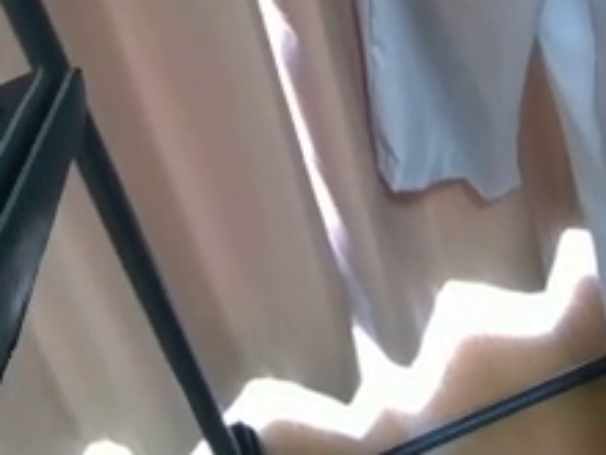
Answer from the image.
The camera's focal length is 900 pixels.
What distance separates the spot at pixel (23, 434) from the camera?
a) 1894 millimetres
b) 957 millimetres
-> b) 957 millimetres
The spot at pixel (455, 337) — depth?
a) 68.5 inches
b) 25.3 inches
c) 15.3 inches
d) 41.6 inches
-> d) 41.6 inches
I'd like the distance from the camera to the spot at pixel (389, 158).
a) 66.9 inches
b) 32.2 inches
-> b) 32.2 inches
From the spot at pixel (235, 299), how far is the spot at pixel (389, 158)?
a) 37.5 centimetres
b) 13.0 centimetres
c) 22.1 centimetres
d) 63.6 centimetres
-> c) 22.1 centimetres
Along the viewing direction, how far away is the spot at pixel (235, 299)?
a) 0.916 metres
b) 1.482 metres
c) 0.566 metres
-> a) 0.916 metres
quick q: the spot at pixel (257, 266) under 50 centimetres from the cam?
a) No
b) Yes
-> a) No
